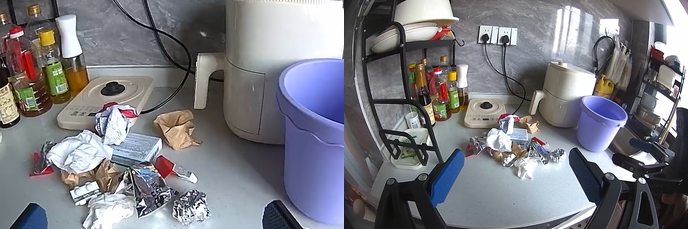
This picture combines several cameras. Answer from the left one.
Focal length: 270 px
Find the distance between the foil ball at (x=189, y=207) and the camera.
32.0cm

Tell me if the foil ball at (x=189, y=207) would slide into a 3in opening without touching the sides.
yep

